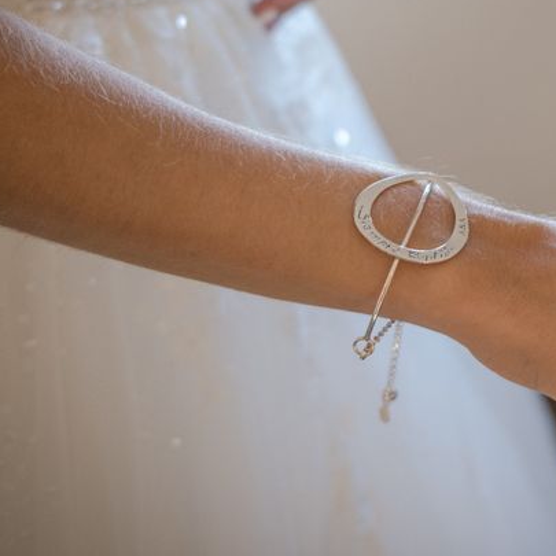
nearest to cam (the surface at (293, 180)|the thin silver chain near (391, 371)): surface at (293, 180)
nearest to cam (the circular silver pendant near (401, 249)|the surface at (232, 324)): circular silver pendant near (401, 249)
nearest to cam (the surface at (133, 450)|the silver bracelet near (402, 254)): silver bracelet near (402, 254)
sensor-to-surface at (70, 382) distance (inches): 21
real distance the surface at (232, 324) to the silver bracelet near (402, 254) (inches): 6
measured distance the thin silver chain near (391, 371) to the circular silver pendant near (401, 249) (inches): 3
